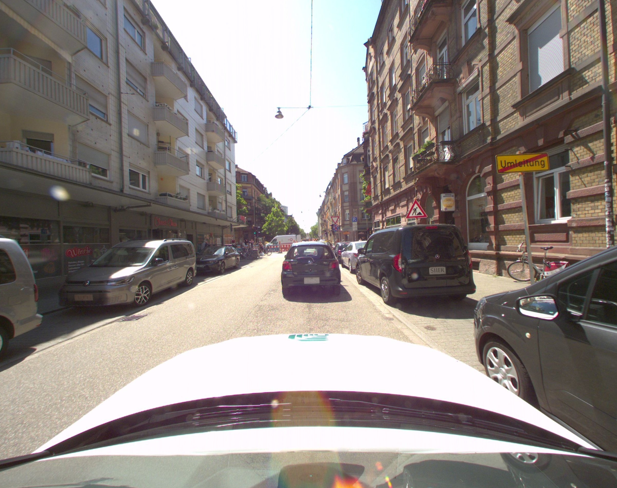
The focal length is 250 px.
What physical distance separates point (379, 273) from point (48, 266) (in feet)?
22.1

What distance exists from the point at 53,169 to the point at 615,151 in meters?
15.4

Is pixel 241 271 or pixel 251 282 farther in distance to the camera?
pixel 241 271

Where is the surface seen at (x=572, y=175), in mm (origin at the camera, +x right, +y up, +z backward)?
(6557, 1679, -6277)

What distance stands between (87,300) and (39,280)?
8.73 ft

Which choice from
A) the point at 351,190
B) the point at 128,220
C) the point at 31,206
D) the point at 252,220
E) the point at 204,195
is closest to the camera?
the point at 31,206

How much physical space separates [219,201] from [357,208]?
1114 inches

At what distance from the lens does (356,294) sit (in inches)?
274

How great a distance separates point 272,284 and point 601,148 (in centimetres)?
929

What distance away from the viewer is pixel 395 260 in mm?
5744

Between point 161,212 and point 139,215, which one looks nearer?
point 139,215

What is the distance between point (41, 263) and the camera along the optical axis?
4330 mm

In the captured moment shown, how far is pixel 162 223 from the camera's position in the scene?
16.3 m

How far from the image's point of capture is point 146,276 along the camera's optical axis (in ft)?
22.7

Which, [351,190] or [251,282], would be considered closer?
[251,282]

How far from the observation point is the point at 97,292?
249 inches

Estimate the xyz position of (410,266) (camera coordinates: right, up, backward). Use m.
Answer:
(2.19, -0.48, -5.41)

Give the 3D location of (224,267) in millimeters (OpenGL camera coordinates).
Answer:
(-4576, -1268, -13606)

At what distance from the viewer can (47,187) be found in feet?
26.6

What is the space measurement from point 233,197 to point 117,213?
19273mm

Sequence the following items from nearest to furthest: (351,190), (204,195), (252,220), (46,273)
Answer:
(46,273) → (204,195) → (351,190) → (252,220)

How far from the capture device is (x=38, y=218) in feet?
29.2

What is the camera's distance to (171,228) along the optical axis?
17.6 metres
